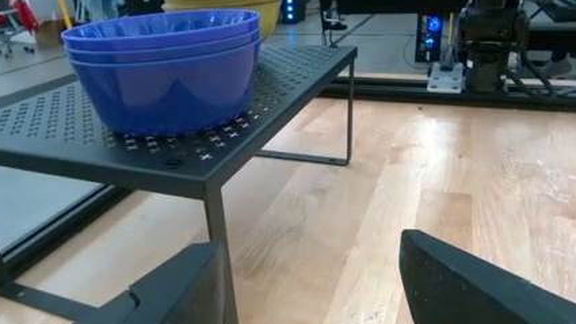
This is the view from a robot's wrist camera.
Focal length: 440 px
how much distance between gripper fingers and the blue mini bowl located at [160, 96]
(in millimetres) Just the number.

155

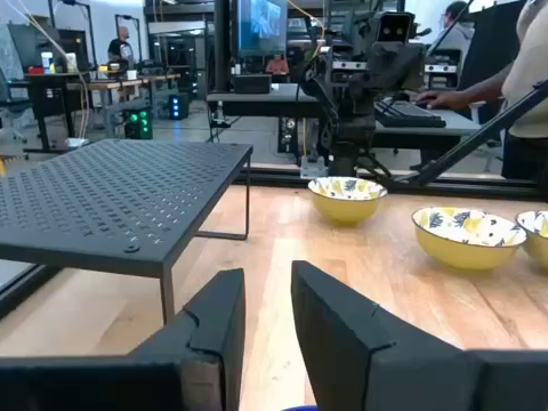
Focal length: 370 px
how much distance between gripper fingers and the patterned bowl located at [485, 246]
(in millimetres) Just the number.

394

